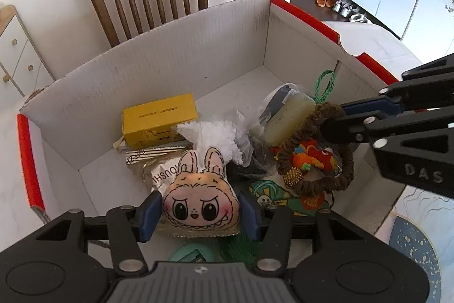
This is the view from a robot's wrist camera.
**Question:** Scanning the image right to left, which of the pale bottle at (x=289, y=114) or the silver packet at (x=162, y=174) would the arm reach last?
**Answer:** the silver packet

**Question:** Which would survive longer if the image were gradually cropped from the right: the silver packet at (x=162, y=174) or the orange toy?
**Answer:** the silver packet

**Question:** Say someone nudges the orange toy straight away from the middle of the picture. Would it slide left or right?
**Answer:** right

**Question:** Reading the photo row by row from the top, which of the pale bottle at (x=289, y=114) or the silver packet at (x=162, y=174) would you reach first?
**Answer:** the pale bottle

**Question:** If a robot told to pick up whichever of the pale bottle at (x=289, y=114) or the bunny-face plush is on the left grabbed the wrong one, which did it grab?
**Answer:** the pale bottle

